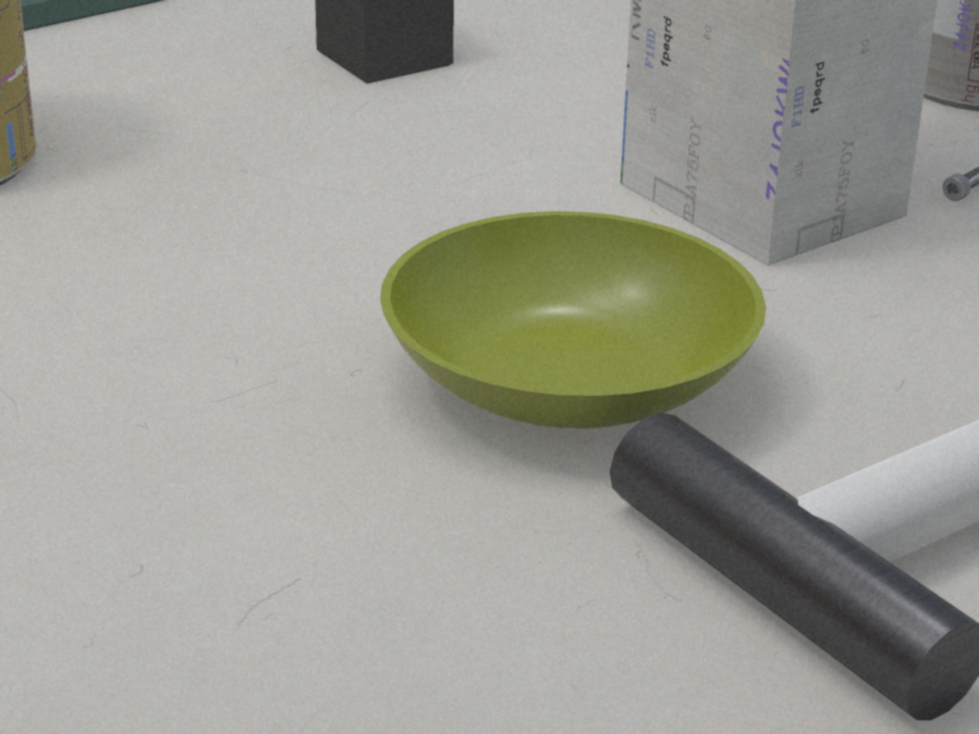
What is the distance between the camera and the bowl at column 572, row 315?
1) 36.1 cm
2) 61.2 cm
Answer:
2
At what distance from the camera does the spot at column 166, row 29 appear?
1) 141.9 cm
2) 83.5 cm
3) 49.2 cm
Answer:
2
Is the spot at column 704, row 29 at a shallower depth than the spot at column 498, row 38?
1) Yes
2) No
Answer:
1
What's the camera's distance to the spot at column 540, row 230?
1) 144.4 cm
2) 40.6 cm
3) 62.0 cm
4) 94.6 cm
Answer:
3
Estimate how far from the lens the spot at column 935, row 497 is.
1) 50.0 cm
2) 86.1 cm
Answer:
1
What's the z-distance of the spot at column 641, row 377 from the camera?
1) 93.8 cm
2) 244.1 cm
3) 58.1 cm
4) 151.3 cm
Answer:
3
